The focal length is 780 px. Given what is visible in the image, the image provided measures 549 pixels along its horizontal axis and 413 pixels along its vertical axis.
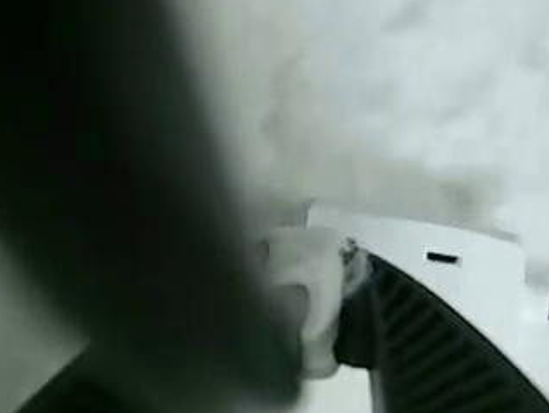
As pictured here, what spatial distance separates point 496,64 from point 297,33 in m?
0.049

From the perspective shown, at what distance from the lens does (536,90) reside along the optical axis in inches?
7.27

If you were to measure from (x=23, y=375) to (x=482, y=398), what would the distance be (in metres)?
0.113

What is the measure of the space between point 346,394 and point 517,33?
96mm

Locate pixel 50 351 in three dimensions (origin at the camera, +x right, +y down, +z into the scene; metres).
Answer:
(-0.048, 0.031, 0.177)

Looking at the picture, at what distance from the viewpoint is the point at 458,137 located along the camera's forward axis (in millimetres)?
183

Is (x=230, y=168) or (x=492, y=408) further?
(x=230, y=168)

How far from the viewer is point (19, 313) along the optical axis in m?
0.178

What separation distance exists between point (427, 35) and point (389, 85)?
0.053 feet

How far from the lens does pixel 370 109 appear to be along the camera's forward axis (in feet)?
0.604

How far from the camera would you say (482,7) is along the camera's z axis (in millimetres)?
188

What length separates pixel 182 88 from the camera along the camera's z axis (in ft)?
0.605

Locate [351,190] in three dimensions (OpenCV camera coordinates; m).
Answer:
(0.018, -0.004, 0.181)

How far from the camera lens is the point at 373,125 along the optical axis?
0.602 feet

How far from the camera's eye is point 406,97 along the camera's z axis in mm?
184

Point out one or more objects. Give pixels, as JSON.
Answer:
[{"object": "small white plug", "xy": [321, 265]}, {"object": "dark blurred strip", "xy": [68, 76]}]

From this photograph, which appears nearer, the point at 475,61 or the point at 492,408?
the point at 492,408
